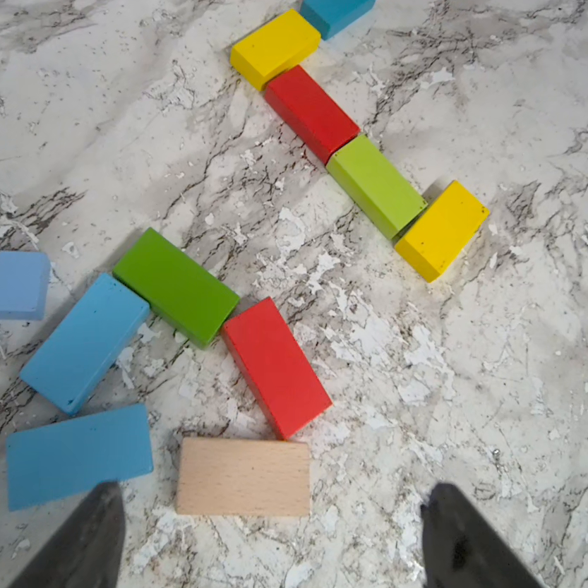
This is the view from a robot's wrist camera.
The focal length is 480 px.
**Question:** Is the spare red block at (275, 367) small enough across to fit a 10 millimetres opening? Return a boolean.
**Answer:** false

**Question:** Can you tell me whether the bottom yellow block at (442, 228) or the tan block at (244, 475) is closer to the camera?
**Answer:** the tan block

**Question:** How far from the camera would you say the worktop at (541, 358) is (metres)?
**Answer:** about 0.286 metres

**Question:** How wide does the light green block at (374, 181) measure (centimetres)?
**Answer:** about 3.3 centimetres

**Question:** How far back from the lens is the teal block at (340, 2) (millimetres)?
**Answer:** about 352 millimetres

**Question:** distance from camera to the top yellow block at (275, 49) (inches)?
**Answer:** about 12.6 inches

